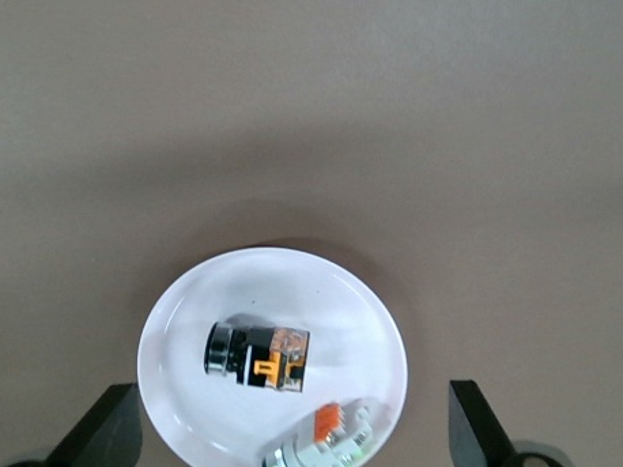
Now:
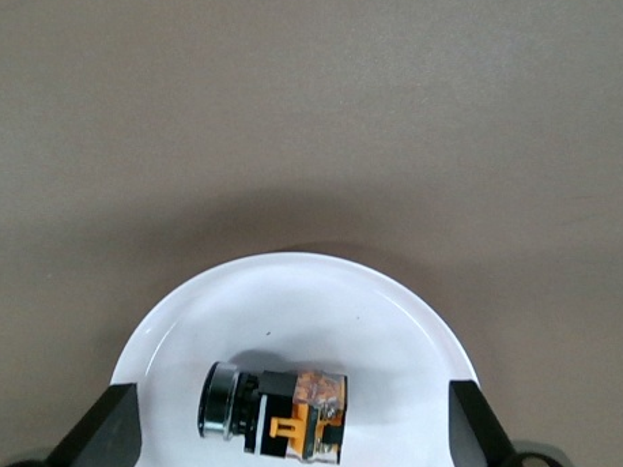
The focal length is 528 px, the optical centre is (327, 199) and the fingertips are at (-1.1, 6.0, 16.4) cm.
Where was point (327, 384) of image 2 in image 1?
[294, 338]
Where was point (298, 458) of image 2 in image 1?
[273, 388]
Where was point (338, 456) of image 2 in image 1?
[300, 387]
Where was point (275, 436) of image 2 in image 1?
[257, 373]
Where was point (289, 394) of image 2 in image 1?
[267, 345]
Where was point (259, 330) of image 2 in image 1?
[247, 299]
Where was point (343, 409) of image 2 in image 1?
[304, 355]
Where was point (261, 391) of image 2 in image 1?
[248, 342]
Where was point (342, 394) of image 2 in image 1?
[304, 345]
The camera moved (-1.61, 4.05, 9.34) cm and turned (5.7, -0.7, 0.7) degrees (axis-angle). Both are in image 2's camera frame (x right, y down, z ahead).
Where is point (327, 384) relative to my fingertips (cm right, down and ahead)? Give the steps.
Same point in image 1: (294, 338)
Lens distortion: small
Without the rotation = (294, 338) rotated by (-5.7, 0.7, -0.7) degrees = (302, 396)
Parallax in x = 302 - 327 = -25 px
Pixels from centre = 302 - 327 = -25 px
Depth = (focal length × move right - pixels from centre × move ahead) / parallax = (528 × (-1.61) - (-25) × 9.34) / (-25) = (-850.08 - (-233.5)) / (-25) = -616.58 / (-25) = 24.7 cm
Right of the camera = (x - centre x) × depth / focal length = (327 - 327) × 24.7 / 528 = 0.0 cm
Down from the camera = (y - centre y) × depth / focal length = (384 - 199) × 24.7 / 528 = 8.7 cm
Offset = (right, down, depth) - fingertips = (0.0, 8.7, 24.7) - (-1.1, 6.0, 16.4) = (1.1, 2.7, 8.3) cm
If I closed now, would that point be between the fingertips? no
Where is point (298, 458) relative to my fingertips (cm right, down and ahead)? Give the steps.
Same point in image 1: (273, 388)
Lens distortion: small
Without the rotation = (273, 388) rotated by (-5.7, 0.7, -0.7) degrees = (280, 450)
Parallax in x = 280 - 298 = -18 px
Pixels from centre = 280 - 327 = -47 px
Depth = (focal length × move right - pixels from centre × move ahead) / parallax = (528 × (-1.61) - (-47) × 9.34) / (-18) = (-850.08 - (-438.98)) / (-18) = -411.1 / (-18) = 22.8 cm
Right of the camera = (x - centre x) × depth / focal length = (298 - 327) × 22.8 / 528 = -1.3 cm
Down from the camera = (y - centre y) × depth / focal length = (458 - 199) × 22.8 / 528 = 11.2 cm
Offset = (right, down, depth) - fingertips = (-1.3, 11.2, 22.8) - (-1.1, 6.0, 16.4) = (-0.2, 5.2, 6.4) cm
If I closed now, would that point be between the fingertips? no
